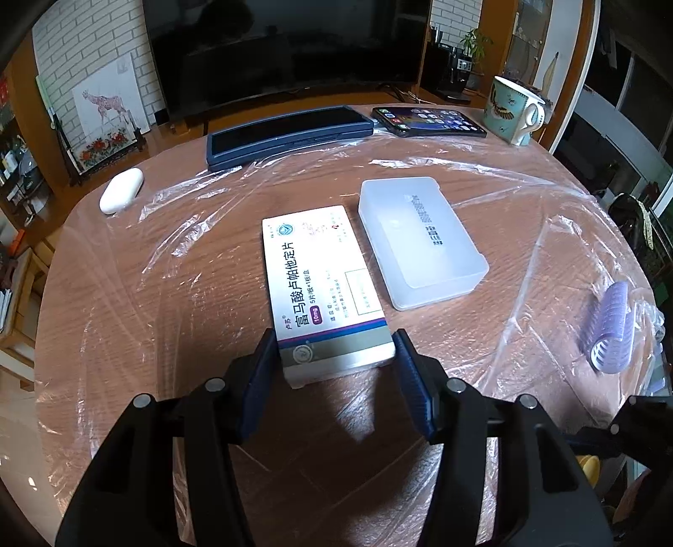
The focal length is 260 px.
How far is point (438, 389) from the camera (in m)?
0.074
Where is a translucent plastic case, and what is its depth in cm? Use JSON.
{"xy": [420, 240], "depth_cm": 12.8}
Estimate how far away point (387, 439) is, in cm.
9.9
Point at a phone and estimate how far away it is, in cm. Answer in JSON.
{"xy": [428, 122], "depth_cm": 24.5}
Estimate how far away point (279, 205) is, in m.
0.173
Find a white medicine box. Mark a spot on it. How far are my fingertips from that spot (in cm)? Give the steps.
Where the fingertips would meet: at (333, 342), depth ≈ 13.1 cm
White medicine box: at (319, 277), depth ≈ 12.0 cm
Ahead = object depth − fingertip depth = 12.0 − 13.1 = -1.1 cm
Right of the fingertips ≈ -0.6 cm
Down from the fingertips ≈ -3.4 cm
Distance = √(ahead² + right² + down²) = √((-1.1)² + (-0.6)² + (-3.4)²) = 3.6 cm
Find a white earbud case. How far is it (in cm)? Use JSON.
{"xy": [122, 195], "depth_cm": 17.2}
